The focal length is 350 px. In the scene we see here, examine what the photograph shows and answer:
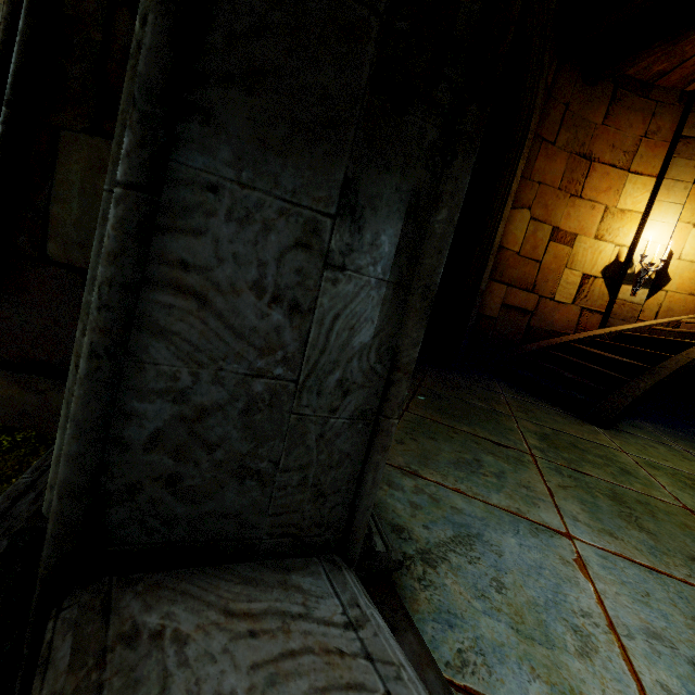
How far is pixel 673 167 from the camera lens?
246 inches

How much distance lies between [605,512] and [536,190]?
587 cm

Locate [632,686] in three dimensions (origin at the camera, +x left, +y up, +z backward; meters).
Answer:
(-0.93, -1.11, -1.13)

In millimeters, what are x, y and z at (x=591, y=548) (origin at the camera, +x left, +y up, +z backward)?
(-1282, -1059, -1827)

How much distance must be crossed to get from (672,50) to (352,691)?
8760 mm

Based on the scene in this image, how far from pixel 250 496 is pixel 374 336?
0.51m

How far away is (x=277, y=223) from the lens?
0.72m

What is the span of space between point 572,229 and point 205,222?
7793 mm

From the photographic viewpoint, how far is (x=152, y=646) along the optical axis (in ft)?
2.23

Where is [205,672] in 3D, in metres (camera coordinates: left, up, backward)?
(0.27, -0.62, -0.66)

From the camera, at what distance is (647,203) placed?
650 centimetres

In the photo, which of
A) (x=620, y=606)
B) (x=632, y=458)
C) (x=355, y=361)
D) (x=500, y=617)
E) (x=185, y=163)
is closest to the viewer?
(x=185, y=163)

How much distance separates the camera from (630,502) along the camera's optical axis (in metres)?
2.51

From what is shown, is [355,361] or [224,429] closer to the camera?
[224,429]

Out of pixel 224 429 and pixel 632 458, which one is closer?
pixel 224 429

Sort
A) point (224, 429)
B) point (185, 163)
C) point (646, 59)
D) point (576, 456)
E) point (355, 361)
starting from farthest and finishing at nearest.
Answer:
point (646, 59)
point (576, 456)
point (355, 361)
point (224, 429)
point (185, 163)

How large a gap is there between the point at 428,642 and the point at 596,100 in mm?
8428

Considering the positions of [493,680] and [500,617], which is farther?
[500,617]

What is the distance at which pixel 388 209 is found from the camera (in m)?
0.80

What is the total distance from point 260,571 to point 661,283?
8637 mm

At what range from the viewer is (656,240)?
21.2ft

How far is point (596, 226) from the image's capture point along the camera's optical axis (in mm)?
6656

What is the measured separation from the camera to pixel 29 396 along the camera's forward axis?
5.19ft
